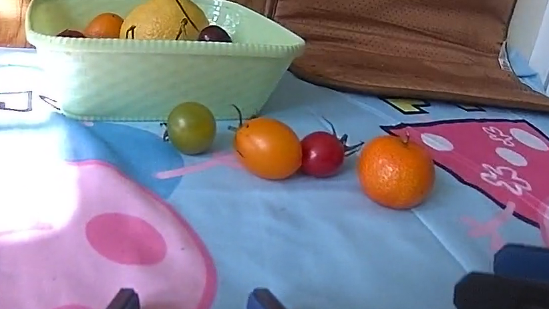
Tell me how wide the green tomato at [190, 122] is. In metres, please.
To grasp the green tomato at [190, 122], the gripper must open about 0.026 m.
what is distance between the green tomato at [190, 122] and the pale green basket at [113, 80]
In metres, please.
Measured point to point, the green tomato at [190, 122] and the pale green basket at [113, 80] are 0.054 m apart.
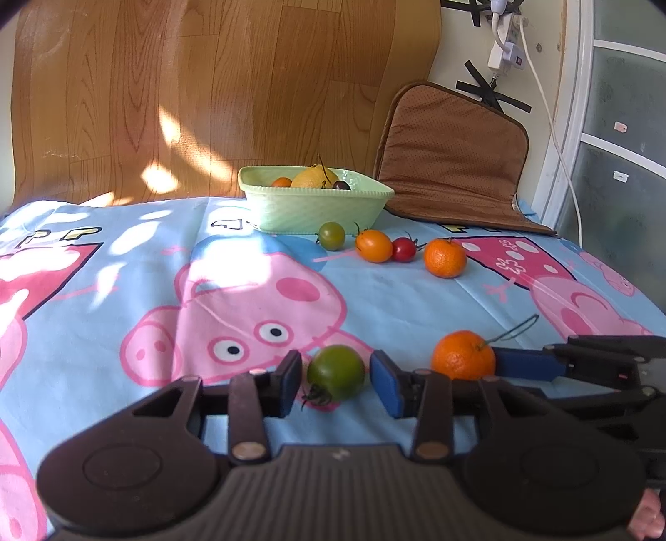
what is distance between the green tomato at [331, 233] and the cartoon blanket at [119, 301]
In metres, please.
Measured point to point, the green tomato at [331, 233] and the cartoon blanket at [119, 301] are 0.200 m apart.
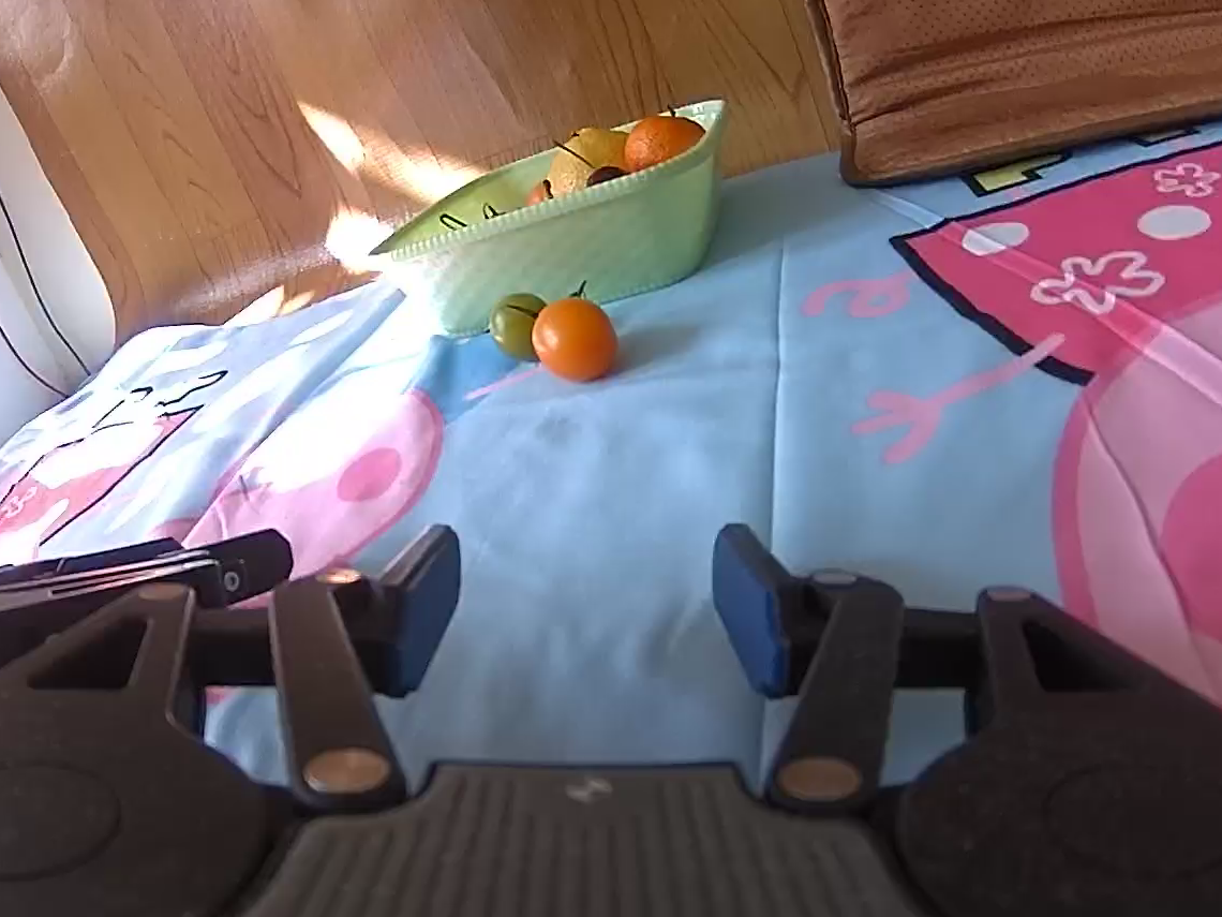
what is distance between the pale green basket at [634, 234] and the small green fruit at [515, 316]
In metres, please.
Measured point to point, the pale green basket at [634, 234] and the small green fruit at [515, 316] are 0.061 m apart.
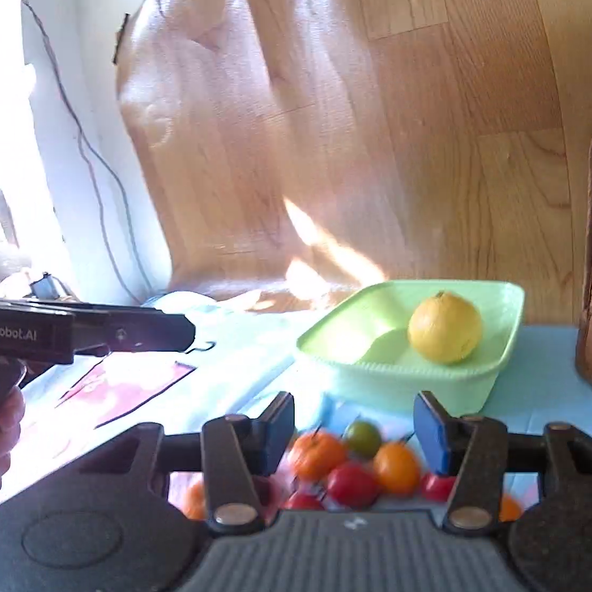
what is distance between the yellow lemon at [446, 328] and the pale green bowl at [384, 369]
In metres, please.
Measured point to point, the yellow lemon at [446, 328] and the pale green bowl at [384, 369] are 0.084 m apart.
